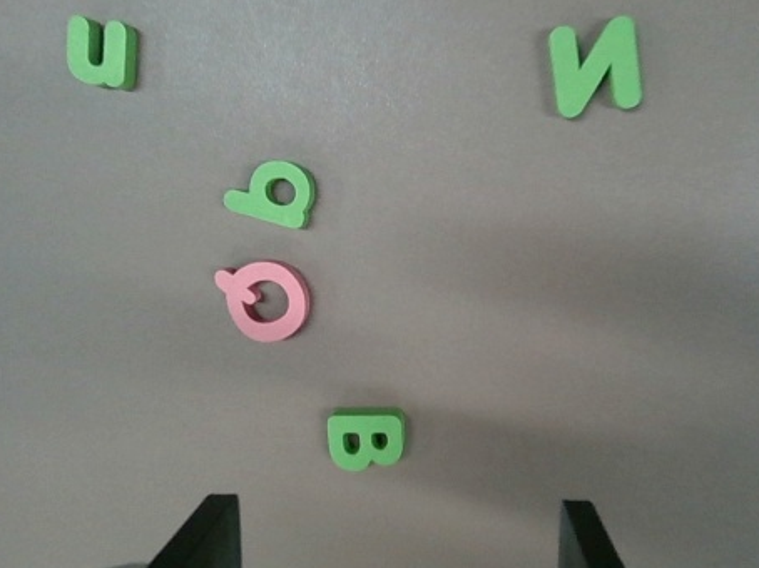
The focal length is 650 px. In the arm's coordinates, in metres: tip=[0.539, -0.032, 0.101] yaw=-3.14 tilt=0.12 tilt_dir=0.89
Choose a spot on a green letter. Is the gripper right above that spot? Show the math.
Green letter: pixel (614, 54)
Going straight down, the gripper lands at: (434, 399)
Gap right in the image ≈ 0.067 m
Gap up in the image ≈ 0.132 m
Image right, in the arm's axes = (cos(yaw), sin(yaw)) = (cos(-3.14), sin(-3.14)) = (-1.000, -0.002)
Image up, in the arm's axes = (-sin(yaw), cos(yaw)) = (0.002, -1.000)
Move = gap right × image right + gap up × image up = 0.067 × (-1.000, -0.002) + 0.132 × (0.002, -1.000) = (-0.067, -0.132) m
New position = tip + move = (0.539, -0.032) + (-0.067, -0.132) = (0.472, -0.164) m
Length of the move = √((-0.067)² + (-0.132)²) = 0.148 m
Lined up (within 0.02 m)? 0.148 ≥ 0.02, so no
